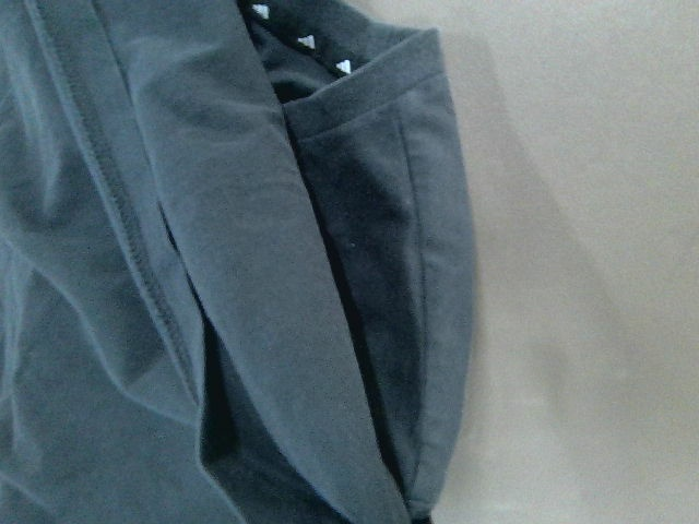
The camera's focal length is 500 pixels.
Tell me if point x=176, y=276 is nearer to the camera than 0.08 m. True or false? false
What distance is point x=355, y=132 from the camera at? 0.185 m
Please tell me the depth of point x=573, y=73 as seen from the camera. 0.161 m
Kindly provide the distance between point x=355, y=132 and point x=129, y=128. 0.086 m
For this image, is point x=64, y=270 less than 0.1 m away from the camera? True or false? false
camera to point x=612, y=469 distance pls 0.176 m
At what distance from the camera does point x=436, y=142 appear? 0.175 m
